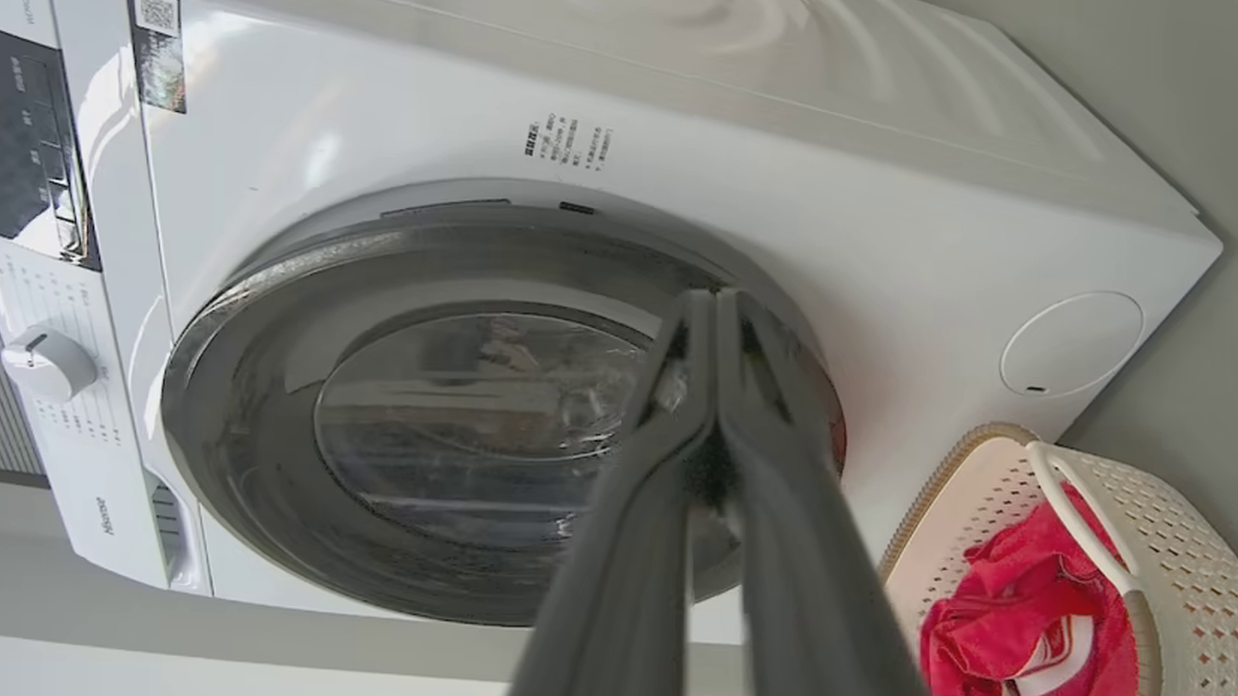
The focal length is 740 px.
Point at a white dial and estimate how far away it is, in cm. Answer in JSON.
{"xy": [47, 361], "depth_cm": 49.2}
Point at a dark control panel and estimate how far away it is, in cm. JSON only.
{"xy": [12, 129], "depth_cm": 41.9}
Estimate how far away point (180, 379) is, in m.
0.461
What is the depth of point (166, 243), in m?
0.462
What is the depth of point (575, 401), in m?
0.606
